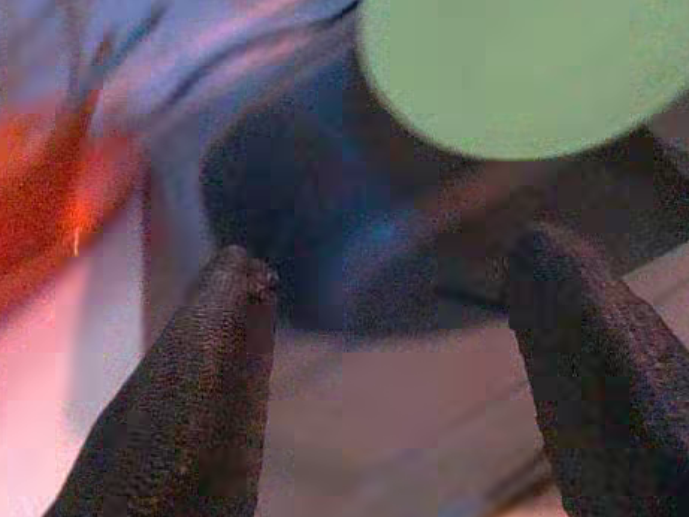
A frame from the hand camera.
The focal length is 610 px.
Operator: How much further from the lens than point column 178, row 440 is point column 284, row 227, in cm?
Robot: It's 39.0cm farther away.
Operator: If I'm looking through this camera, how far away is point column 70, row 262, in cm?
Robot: Around 36.6cm.
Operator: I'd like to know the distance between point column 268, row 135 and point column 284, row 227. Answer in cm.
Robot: Around 7.1cm.
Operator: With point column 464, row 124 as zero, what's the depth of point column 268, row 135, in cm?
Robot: Looks like 15.6cm.
